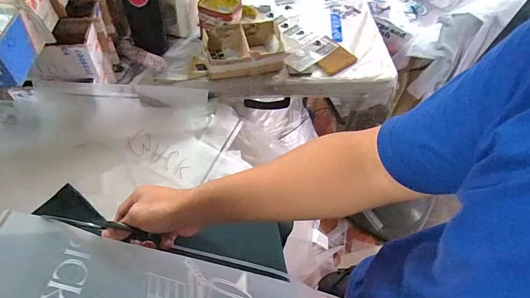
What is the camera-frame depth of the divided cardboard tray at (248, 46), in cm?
78.2
